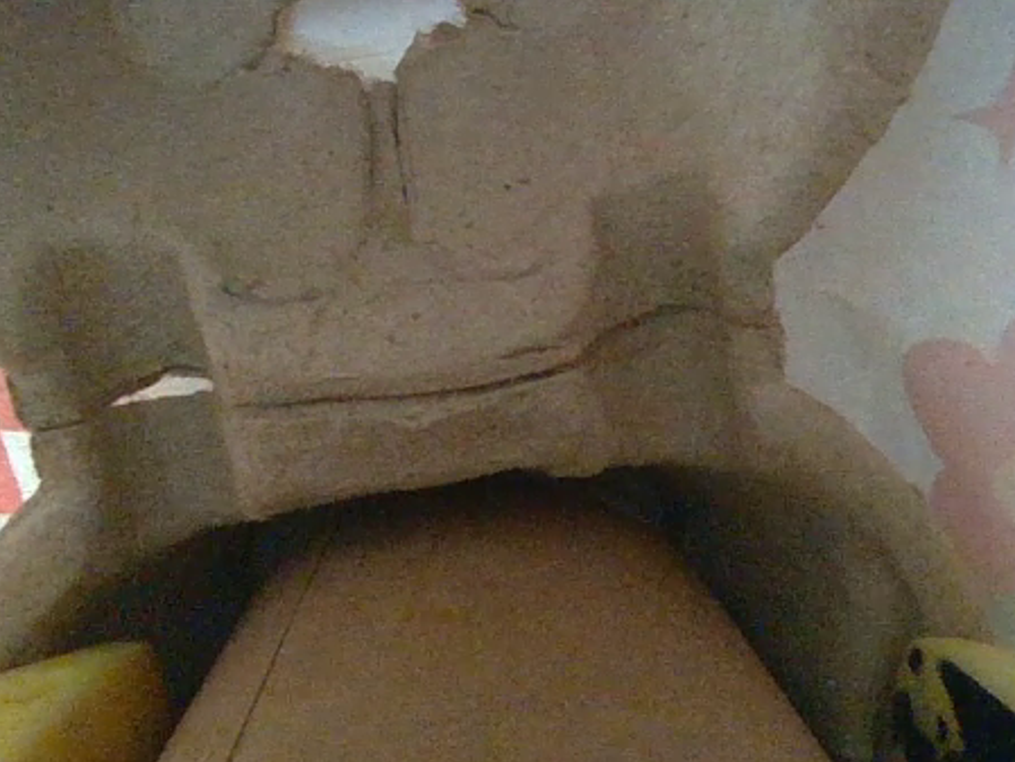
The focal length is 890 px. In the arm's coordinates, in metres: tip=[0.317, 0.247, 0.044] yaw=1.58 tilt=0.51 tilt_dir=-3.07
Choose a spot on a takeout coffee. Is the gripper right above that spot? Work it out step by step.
Takeout coffee: pixel (484, 645)
Where the gripper would land: (532, 688)
Offset right in the image ≈ -0.004 m
Offset up in the image ≈ 0.010 m
Image right, in the arm's axes = (cos(yaw), sin(yaw)) = (cos(1.58), sin(1.58)) = (-0.009, 1.000)
Image up, in the arm's axes = (-sin(yaw), cos(yaw)) = (-1.000, -0.009)
Move = offset right · image right + offset up · image up = -0.004 · (-0.009, 1.000) + 0.010 · (-1.000, -0.009) = (-0.010, -0.004) m
New position = tip + move = (0.317, 0.247) + (-0.010, -0.004) = (0.307, 0.243) m
Distance to move = √((-0.010)² + (-0.004)²) = 0.011 m
Lined up (within 0.02 m)? 0.011 < 0.02, so yes
